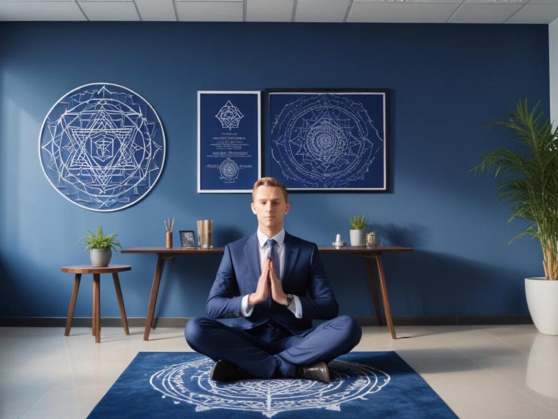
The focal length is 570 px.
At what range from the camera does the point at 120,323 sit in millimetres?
4524

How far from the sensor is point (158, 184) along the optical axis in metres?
4.61

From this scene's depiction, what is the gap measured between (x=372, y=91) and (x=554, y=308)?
6.99ft

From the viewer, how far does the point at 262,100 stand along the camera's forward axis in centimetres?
465

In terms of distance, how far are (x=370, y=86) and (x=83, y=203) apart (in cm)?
250

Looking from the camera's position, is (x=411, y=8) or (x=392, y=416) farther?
(x=411, y=8)

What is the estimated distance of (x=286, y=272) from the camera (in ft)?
9.78

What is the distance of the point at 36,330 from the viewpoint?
4.37 m

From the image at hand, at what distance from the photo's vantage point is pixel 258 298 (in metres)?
2.71

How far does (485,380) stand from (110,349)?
2.25 meters

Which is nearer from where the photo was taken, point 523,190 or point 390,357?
point 390,357

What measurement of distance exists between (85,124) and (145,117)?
0.49 metres

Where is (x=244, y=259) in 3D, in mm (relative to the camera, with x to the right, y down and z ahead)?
(-179, 261, 3017)

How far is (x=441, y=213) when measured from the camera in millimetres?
4700

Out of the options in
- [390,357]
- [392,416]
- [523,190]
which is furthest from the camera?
[523,190]

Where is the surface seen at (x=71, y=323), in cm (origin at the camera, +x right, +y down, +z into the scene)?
(-162, 89, 445)

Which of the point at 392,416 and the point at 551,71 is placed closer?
the point at 392,416

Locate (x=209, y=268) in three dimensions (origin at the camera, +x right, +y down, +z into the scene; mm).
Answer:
(-558, 471, 4609)

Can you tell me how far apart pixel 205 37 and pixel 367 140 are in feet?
5.10

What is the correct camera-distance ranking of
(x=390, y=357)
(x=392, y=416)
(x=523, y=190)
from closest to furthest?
(x=392, y=416) → (x=390, y=357) → (x=523, y=190)

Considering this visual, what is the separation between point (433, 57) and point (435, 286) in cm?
188

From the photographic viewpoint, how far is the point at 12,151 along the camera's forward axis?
179 inches

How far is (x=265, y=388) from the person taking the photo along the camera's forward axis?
2.69 metres
